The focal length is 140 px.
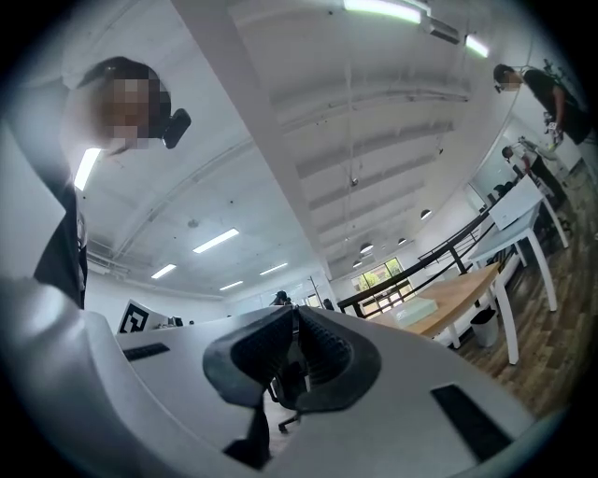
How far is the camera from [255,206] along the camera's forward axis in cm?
360.0

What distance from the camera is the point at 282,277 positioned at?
6.82 meters

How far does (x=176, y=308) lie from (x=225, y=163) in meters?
6.02

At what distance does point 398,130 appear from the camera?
261.0cm

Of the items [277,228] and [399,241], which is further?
[399,241]

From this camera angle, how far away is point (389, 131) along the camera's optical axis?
2.61m

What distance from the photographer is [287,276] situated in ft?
22.47

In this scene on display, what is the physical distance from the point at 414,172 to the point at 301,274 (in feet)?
22.16

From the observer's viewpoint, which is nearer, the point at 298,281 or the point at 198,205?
the point at 198,205

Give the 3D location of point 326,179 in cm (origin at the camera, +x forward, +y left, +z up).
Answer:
(362.6, -80.5, 157.5)

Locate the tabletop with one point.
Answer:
[455,297]

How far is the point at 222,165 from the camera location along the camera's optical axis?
2.16 metres

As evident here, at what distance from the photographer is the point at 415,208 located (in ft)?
20.83

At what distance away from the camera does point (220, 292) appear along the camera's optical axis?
6.39m

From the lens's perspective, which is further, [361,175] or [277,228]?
[277,228]

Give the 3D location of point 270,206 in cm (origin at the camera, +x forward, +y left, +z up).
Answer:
(379.9, 72.1, 85.4)

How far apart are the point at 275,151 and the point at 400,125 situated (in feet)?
12.32

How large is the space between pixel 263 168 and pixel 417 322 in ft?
10.41
